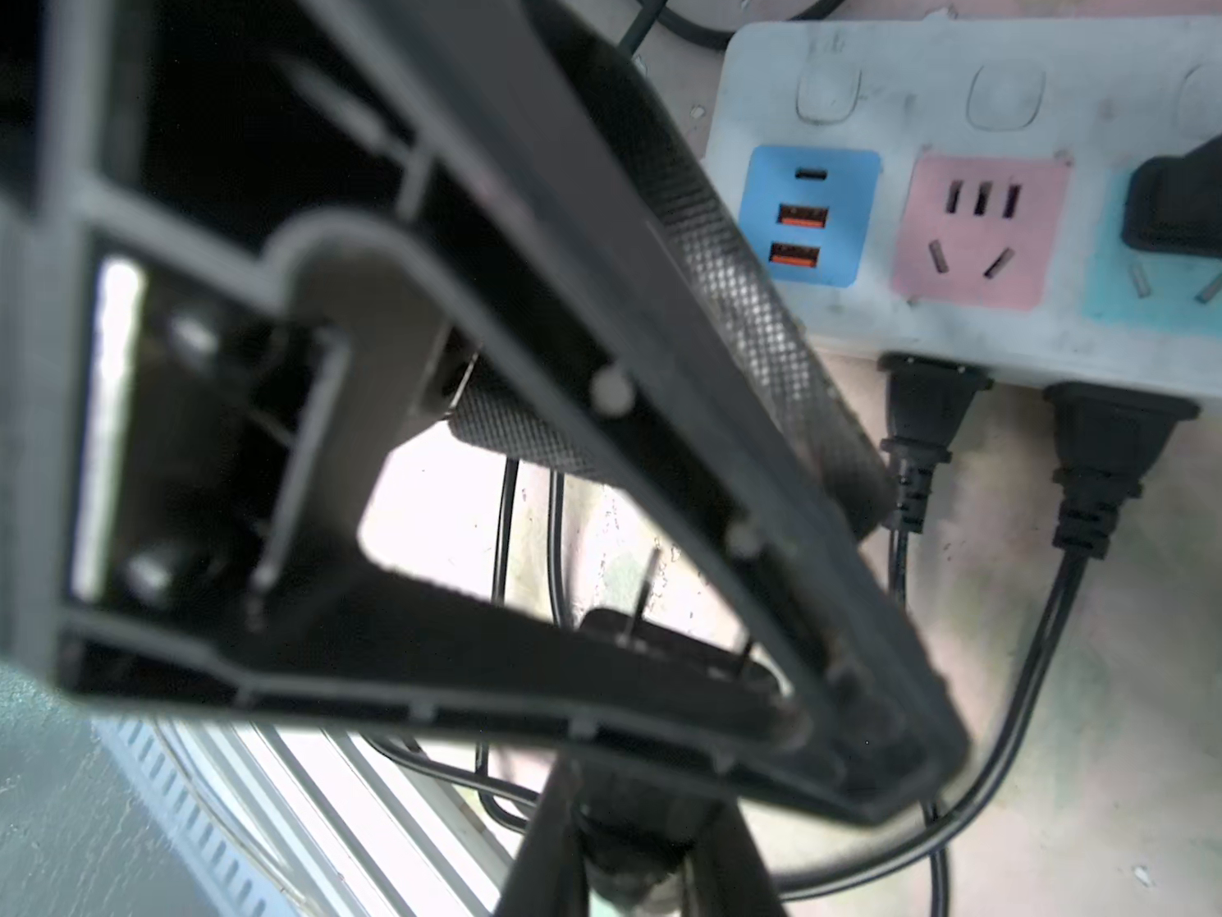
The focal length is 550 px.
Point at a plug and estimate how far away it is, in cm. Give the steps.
Position in the image: (1113, 426)
Edges: (1097, 558), (1123, 390)
Size in pixels = √((1123 − 1097)² + (558 − 390)²) = 170 px
True size ≈ 3.9 cm
Depth = focal length × true size / size in pixels = 550 × 3.9 / 170 = 12.6 cm
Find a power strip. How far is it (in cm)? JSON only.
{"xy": [943, 139], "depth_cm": 14.0}
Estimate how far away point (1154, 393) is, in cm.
13.0
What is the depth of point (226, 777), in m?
0.27
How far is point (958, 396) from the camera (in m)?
0.15
